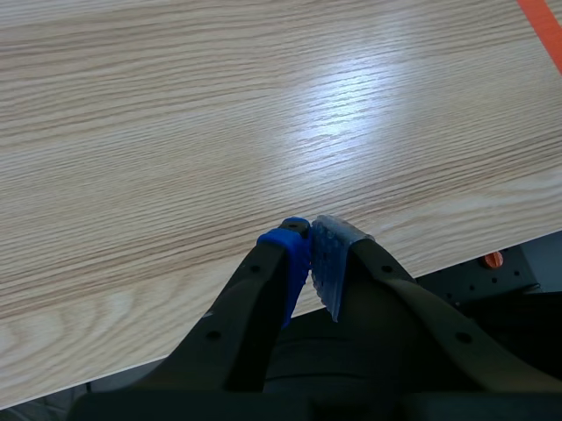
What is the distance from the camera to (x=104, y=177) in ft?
0.575

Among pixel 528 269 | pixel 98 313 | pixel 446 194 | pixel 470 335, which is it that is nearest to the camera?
pixel 470 335

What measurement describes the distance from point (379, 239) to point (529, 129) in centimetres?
11.7

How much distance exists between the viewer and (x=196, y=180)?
0.178 m

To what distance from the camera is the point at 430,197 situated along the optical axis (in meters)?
0.185

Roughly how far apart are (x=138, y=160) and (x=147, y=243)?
0.045m

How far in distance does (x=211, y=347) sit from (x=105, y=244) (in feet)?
0.413

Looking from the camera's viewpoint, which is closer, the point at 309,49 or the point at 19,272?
the point at 19,272

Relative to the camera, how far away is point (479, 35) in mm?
218

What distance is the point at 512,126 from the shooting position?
0.201 m

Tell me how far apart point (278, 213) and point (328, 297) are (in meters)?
0.068

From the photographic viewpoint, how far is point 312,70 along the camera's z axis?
0.202 m

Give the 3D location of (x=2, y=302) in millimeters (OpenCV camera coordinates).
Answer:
(-128, 39, 156)

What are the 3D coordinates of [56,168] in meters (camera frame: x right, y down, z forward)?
(-0.116, -0.025, 0.174)

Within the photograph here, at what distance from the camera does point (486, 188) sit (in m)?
0.189

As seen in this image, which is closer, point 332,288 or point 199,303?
point 332,288

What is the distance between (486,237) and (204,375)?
0.174m

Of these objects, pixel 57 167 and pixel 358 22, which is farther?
pixel 358 22

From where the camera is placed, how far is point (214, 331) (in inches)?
2.72

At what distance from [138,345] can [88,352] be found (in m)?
0.022

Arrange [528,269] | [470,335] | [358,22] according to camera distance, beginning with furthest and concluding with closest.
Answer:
[528,269], [358,22], [470,335]

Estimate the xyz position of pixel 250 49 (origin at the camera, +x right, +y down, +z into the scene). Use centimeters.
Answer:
(-1.9, -9.9, 20.3)

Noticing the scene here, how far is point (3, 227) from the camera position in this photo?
0.165 metres
